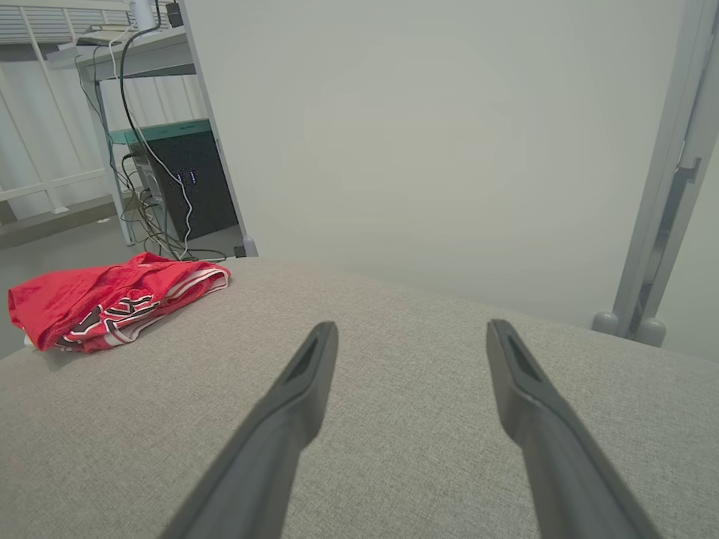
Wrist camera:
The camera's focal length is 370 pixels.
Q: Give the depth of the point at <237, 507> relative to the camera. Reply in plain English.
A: About 5.7 cm from the camera.
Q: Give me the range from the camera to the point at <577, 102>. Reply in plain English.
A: Close to 52.0 cm.
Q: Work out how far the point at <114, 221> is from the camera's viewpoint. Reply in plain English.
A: Its depth is about 251.6 cm.
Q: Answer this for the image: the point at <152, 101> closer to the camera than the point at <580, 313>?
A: no
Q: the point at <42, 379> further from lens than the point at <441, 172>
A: no
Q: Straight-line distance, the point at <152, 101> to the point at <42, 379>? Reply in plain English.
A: Around 257.6 cm.
